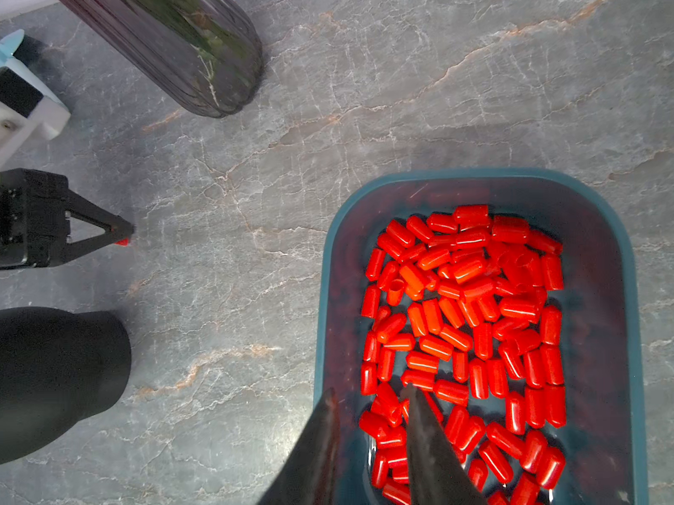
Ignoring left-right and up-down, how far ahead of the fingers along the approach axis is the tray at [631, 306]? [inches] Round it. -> 2
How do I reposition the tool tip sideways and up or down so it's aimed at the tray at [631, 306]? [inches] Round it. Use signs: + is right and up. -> [+5, +0]
